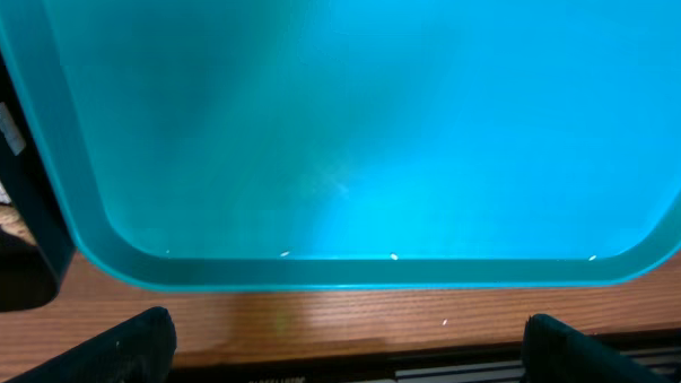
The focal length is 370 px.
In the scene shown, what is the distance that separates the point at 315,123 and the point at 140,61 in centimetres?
8.8

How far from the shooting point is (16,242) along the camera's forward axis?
0.22m

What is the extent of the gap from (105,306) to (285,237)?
142 millimetres

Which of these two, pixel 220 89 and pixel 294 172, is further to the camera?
pixel 294 172

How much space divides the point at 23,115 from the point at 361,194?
0.578ft

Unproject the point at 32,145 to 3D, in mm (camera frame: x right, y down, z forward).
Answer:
(-150, -23, 181)

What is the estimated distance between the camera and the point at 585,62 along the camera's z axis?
0.20 meters

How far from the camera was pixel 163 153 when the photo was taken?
7.88 inches

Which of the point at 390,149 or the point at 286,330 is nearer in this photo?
the point at 390,149

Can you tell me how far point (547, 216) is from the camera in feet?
0.84

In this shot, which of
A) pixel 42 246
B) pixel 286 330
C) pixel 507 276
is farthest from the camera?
pixel 286 330

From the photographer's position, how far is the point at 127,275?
0.22 m

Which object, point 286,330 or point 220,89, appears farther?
point 286,330

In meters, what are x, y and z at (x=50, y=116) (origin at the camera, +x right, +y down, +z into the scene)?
(-0.136, -0.035, 0.174)

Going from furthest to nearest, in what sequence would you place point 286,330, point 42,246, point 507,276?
point 286,330 → point 507,276 → point 42,246

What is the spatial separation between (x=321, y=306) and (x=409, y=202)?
11.3 cm

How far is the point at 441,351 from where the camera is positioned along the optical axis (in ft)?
1.09

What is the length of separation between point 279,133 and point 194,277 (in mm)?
112

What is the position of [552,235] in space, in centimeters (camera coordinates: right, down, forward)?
(15.7, 3.3, 26.6)

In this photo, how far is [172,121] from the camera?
192mm

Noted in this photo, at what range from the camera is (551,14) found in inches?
7.18

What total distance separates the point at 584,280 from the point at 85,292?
0.37m

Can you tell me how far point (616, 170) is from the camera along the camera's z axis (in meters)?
0.24
